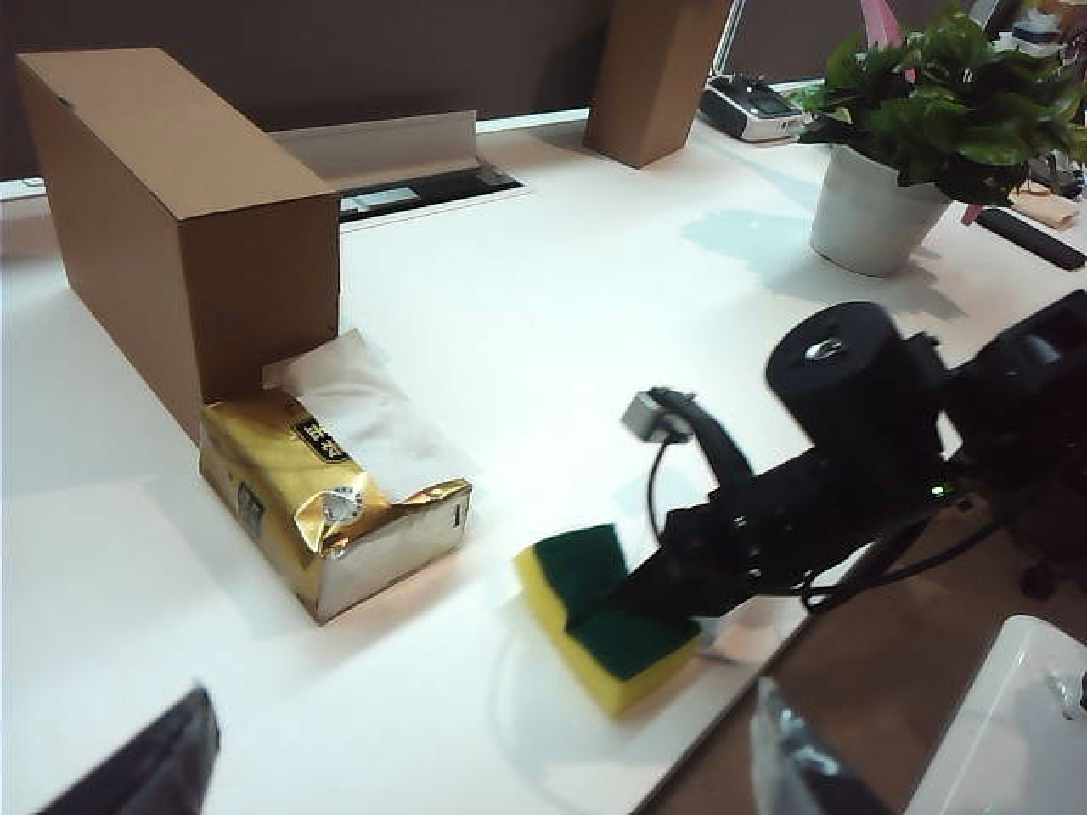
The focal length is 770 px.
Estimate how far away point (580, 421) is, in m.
0.608
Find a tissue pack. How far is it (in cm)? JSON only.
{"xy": [315, 510], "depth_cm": 40.9}
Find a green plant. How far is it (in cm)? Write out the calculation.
Location: (945, 109)
Edge pixels: (833, 54), (1052, 150)
Apparent size = √((1052 - 833)² + (150 - 54)²) = 239 px
Real size ≈ 25.2 cm
Distance = focal length × real size / apparent size = 770 × 25.2 / 239 = 81.2 cm
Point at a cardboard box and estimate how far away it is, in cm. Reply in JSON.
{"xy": [197, 233], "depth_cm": 39.4}
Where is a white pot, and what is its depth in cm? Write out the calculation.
Location: (870, 221)
Edge pixels: (820, 196), (920, 240)
Apparent size = √((920 - 820)² + (240 - 196)²) = 109 px
Real size ≈ 12.7 cm
Distance = focal length × real size / apparent size = 770 × 12.7 / 109 = 89.7 cm
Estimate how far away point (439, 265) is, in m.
0.748
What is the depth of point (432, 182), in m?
0.893
